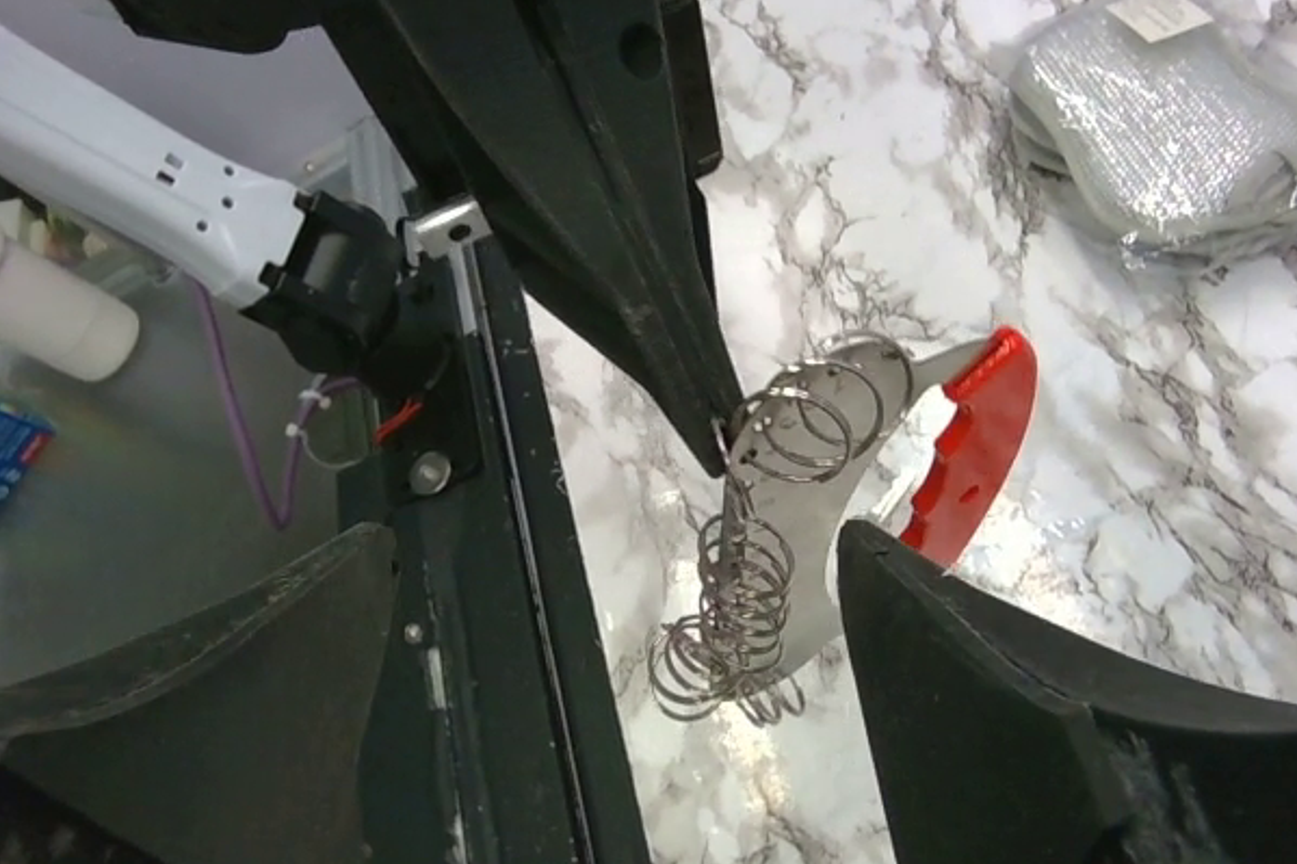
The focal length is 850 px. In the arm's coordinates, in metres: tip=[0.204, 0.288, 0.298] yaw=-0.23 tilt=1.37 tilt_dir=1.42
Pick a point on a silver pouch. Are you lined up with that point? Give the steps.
Silver pouch: at (1185, 98)
Where the gripper would land, going straight down: (873, 740)
Offset right in the image ≈ 0.186 m
Offset up in the image ≈ 0.257 m
Image right, in the arm's axes = (cos(yaw), sin(yaw)) = (cos(-0.23), sin(-0.23)) = (0.974, -0.228)
Image up, in the arm's axes = (-sin(yaw), cos(yaw)) = (0.228, 0.974)
Move = offset right * image right + offset up * image up = 0.186 * (0.974, -0.228) + 0.257 * (0.228, 0.974) = (0.240, 0.208) m
Target = tip + move = (0.204, 0.288) + (0.240, 0.208) = (0.444, 0.496) m
Distance to move = sqrt(0.240^2 + 0.208^2) = 0.318 m
Lined up (within 0.02 m)? 0.318 >= 0.02, so no
